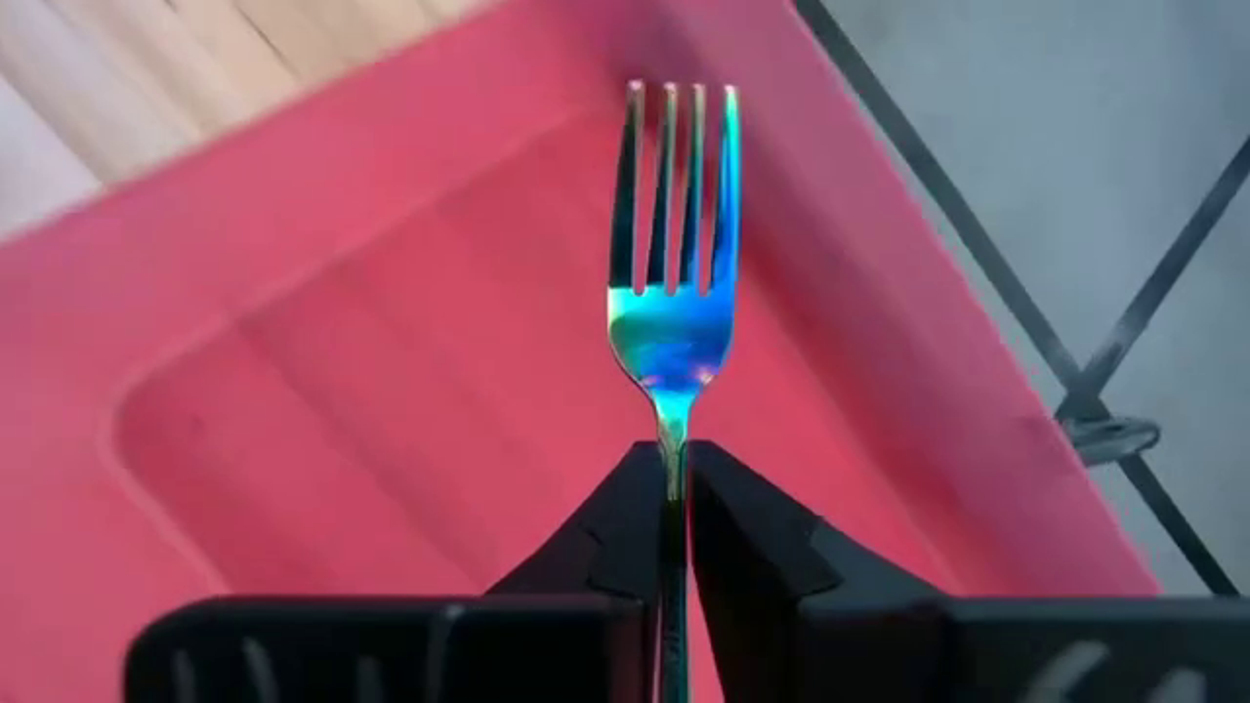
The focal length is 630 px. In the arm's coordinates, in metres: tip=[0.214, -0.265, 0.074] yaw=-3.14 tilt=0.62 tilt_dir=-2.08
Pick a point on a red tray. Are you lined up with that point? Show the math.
Red tray: at (391, 391)
Where the gripper would land if it went straight down: (565, 464)
Error right in the picture ≈ -0.049 m
Error up in the picture ≈ 0.019 m
Picture right, in the arm's axes = (cos(yaw), sin(yaw)) = (cos(-3.14), sin(-3.14)) = (-1.000, -0.002)
Picture up, in the arm's axes = (-sin(yaw), cos(yaw)) = (0.002, -1.000)
Move = error right × picture right + error up × picture up = -0.049 × (-1.000, -0.002) + 0.019 × (0.002, -1.000) = (0.049, -0.019) m
Goal = tip + move = (0.214, -0.265) + (0.049, -0.019) = (0.263, -0.284) m
Distance to move = √(0.049² + (-0.019)²) = 0.053 m
Lined up (within 0.02 m)? 0.053 ≥ 0.02, so no
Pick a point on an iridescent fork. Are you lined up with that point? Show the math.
Iridescent fork: at (678, 297)
Where the gripper would land if it went straight down: (565, 464)
Error right in the picture ≈ -0.005 m (measured in the arm's xy plane; from this camera angle, the point appears right of the landing spot)
Error up in the picture ≈ 0.026 m
Picture right, in the arm's axes = (cos(yaw), sin(yaw)) = (cos(-3.14), sin(-3.14)) = (-1.000, -0.002)
Picture up, in the arm's axes = (-sin(yaw), cos(yaw)) = (0.002, -1.000)
Move = error right × picture right + error up × picture up = -0.005 × (-1.000, -0.002) + 0.026 × (0.002, -1.000) = (0.005, -0.026) m
Goal = tip + move = (0.214, -0.265) + (0.005, -0.026) = (0.219, -0.291) m
Distance to move = √(0.005² + (-0.026)²) = 0.026 m
Lined up (within 0.02 m)? 0.026 ≥ 0.02, so no
